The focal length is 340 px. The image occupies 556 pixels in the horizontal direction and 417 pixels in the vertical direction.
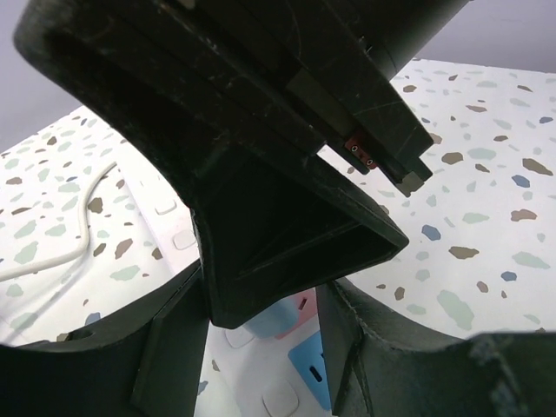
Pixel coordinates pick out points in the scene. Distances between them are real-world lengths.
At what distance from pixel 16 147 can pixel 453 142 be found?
50.3 centimetres

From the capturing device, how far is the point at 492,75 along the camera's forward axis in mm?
406

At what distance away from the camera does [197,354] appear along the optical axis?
112 millimetres

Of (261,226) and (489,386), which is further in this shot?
(261,226)

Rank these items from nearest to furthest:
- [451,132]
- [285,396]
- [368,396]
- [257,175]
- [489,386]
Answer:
[489,386] → [368,396] → [257,175] → [285,396] → [451,132]

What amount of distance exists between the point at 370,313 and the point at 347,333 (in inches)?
0.42

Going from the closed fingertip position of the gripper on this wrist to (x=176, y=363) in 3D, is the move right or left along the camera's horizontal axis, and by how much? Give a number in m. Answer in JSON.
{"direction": "left", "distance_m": 0.020}

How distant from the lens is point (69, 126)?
0.434 meters

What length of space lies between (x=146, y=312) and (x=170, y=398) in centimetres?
2.2

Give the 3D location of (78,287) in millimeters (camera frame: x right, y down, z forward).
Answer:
(-157, 58, 257)

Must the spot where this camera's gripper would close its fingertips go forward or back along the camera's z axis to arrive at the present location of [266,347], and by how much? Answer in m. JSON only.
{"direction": "forward", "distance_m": 0.061}

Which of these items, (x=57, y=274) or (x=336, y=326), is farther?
(x=57, y=274)

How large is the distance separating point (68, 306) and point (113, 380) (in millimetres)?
234

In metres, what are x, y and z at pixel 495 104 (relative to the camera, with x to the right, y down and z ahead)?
(0.229, -0.115, 0.362)

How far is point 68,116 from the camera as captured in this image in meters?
0.454

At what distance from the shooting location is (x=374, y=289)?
8.97 inches

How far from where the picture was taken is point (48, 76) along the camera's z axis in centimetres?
4.5

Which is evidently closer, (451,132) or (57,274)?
(57,274)

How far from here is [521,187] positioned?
0.276 meters

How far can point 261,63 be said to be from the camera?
61mm

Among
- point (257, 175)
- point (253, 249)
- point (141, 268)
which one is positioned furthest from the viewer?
point (141, 268)

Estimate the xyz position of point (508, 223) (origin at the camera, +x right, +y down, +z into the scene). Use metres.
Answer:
(0.169, 0.009, 0.252)

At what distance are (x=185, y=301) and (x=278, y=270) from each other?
3.2 cm

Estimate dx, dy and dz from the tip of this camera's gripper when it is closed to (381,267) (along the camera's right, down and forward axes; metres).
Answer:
(0.078, 0.015, 0.091)

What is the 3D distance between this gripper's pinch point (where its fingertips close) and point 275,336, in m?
0.084

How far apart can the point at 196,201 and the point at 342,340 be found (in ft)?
0.167

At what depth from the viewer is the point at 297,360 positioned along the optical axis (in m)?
0.201
